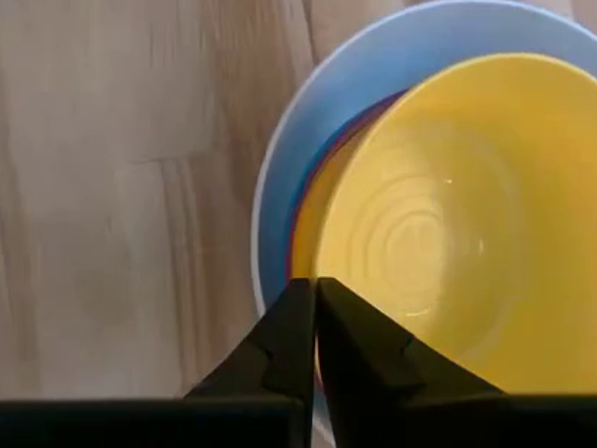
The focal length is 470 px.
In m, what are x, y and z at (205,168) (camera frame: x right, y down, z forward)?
(-0.038, -0.023, 0.191)

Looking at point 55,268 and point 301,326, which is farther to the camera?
point 55,268

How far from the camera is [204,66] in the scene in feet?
0.636

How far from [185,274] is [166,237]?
16 mm

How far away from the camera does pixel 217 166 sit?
19.2 cm

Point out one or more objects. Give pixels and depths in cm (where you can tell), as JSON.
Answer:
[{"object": "smooth round white bowl", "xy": [302, 140]}, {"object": "glossy yellow bowl", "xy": [498, 223], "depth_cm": 17.1}]

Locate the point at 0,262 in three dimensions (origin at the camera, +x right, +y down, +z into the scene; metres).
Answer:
(-0.112, 0.014, 0.171)

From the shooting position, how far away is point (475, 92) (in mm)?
145

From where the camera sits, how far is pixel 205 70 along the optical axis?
0.194 m

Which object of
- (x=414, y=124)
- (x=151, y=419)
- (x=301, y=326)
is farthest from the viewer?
(x=414, y=124)

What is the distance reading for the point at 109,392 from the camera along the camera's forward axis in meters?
0.177

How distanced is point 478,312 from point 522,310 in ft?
0.047

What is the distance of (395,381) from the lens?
6.1cm

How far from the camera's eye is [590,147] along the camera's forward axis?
0.494 feet

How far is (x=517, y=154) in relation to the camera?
0.531 feet

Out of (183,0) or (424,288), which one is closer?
(424,288)

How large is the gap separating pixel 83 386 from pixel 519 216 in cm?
17.2

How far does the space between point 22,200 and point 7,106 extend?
0.120 feet
